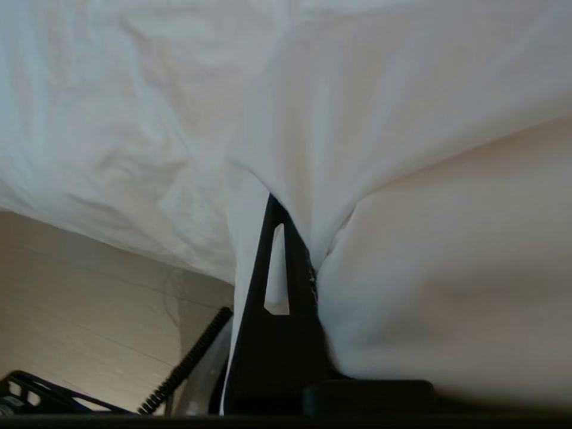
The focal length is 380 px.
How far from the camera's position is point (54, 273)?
1.318 metres

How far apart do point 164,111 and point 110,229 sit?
206 mm

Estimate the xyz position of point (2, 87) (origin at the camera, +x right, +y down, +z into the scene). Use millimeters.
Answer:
(-343, -153, 456)

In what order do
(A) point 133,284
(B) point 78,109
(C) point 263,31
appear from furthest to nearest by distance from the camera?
(A) point 133,284, (B) point 78,109, (C) point 263,31

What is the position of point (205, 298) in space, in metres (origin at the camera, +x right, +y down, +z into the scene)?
(-0.219, 0.228, 1.046)

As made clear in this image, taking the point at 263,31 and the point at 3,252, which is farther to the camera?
the point at 3,252

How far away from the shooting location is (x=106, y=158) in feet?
1.246

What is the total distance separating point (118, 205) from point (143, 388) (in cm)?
91.9

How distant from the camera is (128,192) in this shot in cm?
40.2

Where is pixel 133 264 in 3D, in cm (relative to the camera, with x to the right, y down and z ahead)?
(-46.5, 15.1, 116.5)

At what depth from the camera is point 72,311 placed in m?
1.273

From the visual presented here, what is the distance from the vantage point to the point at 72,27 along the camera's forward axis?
1.337ft

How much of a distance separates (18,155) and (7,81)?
94 mm

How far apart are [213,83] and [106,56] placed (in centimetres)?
13.8

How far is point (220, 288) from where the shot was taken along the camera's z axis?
102.9 cm

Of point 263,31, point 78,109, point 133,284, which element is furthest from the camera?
point 133,284

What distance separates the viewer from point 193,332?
1062 millimetres

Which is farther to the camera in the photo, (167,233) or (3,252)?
(3,252)

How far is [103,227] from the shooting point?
1.561 feet

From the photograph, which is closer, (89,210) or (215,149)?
(215,149)

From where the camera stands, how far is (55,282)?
1316mm

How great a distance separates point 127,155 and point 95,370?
3.660 ft

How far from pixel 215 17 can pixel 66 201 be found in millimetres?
288
